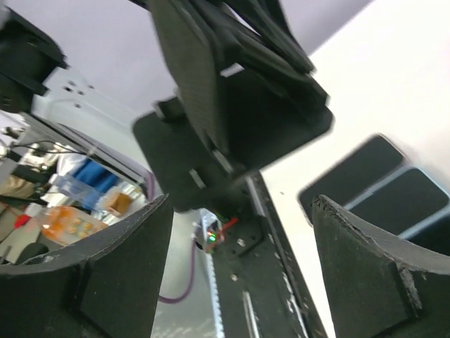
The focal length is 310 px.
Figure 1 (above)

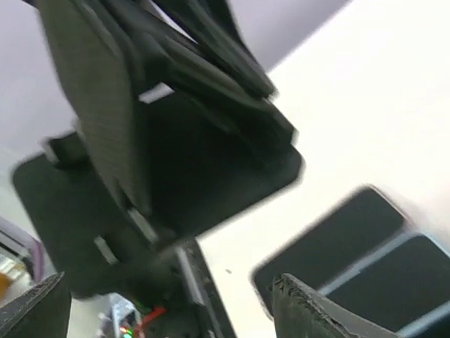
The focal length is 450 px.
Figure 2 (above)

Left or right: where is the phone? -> right
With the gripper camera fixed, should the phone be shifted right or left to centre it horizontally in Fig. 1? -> left
